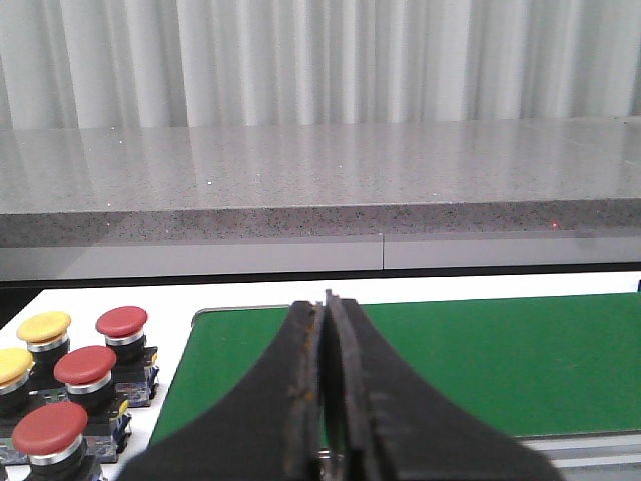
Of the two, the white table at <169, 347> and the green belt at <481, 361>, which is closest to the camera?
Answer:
The green belt is in front.
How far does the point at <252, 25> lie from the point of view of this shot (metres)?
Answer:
That's 1.056 metres.
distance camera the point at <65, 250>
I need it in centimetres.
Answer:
Around 59.0 centimetres.
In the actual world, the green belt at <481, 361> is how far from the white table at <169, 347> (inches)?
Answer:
Somewhere around 11.6 inches.
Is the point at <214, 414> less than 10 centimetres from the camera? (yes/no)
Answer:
yes
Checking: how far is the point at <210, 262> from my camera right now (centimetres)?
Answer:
It's about 60.0 centimetres away.
